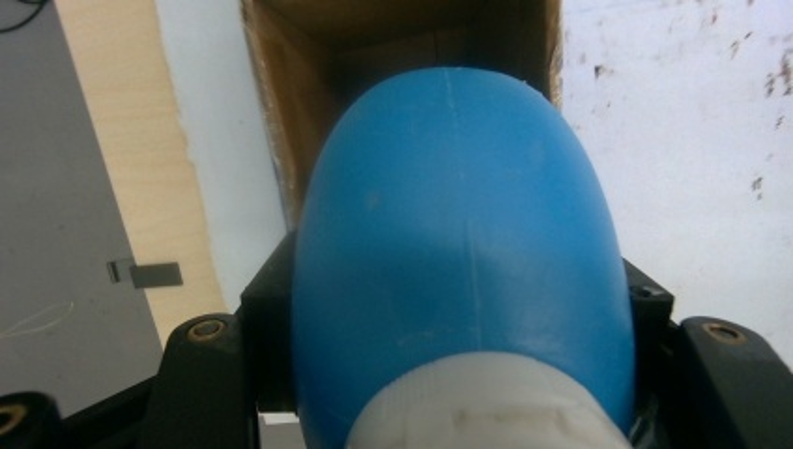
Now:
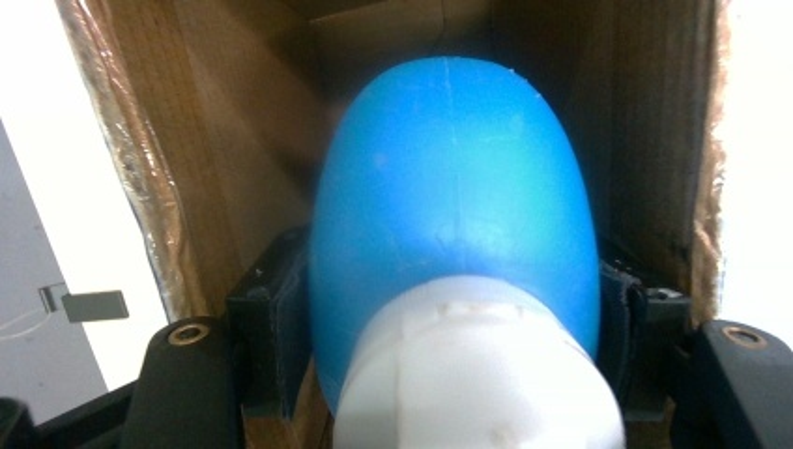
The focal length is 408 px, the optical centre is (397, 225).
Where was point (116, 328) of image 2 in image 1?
[172, 293]
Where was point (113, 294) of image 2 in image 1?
[171, 265]
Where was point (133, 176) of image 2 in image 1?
[276, 150]
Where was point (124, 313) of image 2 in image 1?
[179, 281]
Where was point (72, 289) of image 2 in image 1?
[137, 261]
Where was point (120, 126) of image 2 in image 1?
[272, 125]
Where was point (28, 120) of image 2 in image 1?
[114, 126]
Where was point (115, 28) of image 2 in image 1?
[271, 79]
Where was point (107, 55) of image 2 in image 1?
[269, 91]
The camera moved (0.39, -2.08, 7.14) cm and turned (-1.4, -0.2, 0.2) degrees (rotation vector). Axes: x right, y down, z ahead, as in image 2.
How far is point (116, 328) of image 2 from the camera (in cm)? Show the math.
Match in image 1: (172, 293)
Lens distortion: small
Corrected for the turn = (172, 293) rotated by (1.4, 0.2, -0.2) degrees = (175, 283)
Parallax in x = 175 - 116 = 59 px
Pixels from centre = 175 - 397 = -222 px
Depth = (focal length × move right - pixels from centre × move ahead) / parallax = (408 × 0.39 - (-222) × 7.14) / 59 = (159.12 - (-1585.08)) / 59 = 1744.2 / 59 = 29.6 cm
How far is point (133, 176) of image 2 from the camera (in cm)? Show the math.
Match in image 1: (276, 150)
Lens distortion: small
Corrected for the turn = (276, 150) rotated by (1.4, 0.2, -0.2) degrees = (277, 140)
Parallax in x = 277 - 133 = 144 px
Pixels from centre = 277 - 397 = -120 px
Depth = (focal length × move right - pixels from centre × move ahead) / parallax = (408 × 0.39 - (-120) × 7.14) / 144 = (159.12 - (-856.8)) / 144 = 1015.92 / 144 = 7.1 cm
